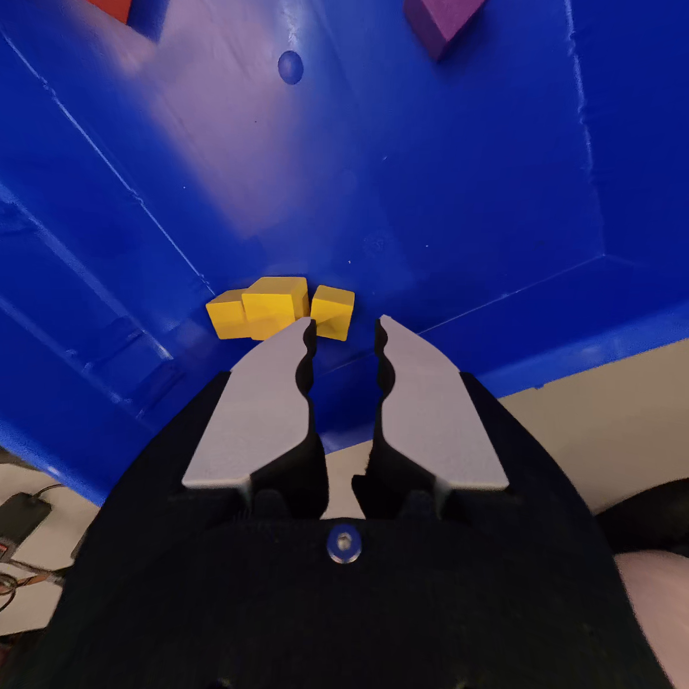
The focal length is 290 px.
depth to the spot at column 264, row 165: 12.9 centimetres.
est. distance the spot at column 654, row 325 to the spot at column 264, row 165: 16.5 centimetres.
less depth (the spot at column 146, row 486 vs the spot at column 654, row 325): The spot at column 146, row 486.
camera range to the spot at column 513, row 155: 11.9 centimetres.
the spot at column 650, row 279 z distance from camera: 11.1 centimetres.
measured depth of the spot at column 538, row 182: 12.3 centimetres.
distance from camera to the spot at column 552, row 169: 11.9 centimetres.
